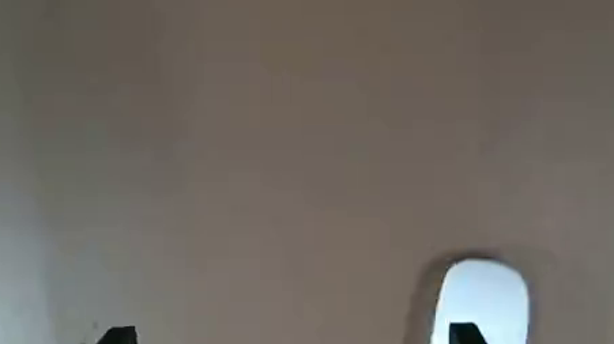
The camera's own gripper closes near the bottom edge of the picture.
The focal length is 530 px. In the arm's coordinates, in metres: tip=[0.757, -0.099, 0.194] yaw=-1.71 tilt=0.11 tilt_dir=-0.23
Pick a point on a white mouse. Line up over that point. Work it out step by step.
White mouse: at (483, 291)
Where the gripper would land: (312, 227)
Error right in the picture ≈ 0.106 m
Error up in the picture ≈ -0.039 m
Picture right, in the arm's axes = (cos(yaw), sin(yaw)) = (cos(-1.71), sin(-1.71)) = (-0.139, -0.990)
Picture up, in the arm's axes = (-sin(yaw), cos(yaw)) = (0.990, -0.139)
Move = error right × picture right + error up × picture up = 0.106 × (-0.139, -0.990) + (-0.039) × (0.990, -0.139) = (-0.053, -0.100) m
Target = tip + move = (0.757, -0.099) + (-0.053, -0.100) = (0.704, -0.199) m
Distance to move = √((-0.053)² + (-0.100)²) = 0.113 m
Lined up to begin with (within 0.02 m)? 0.113 ≥ 0.02, so no
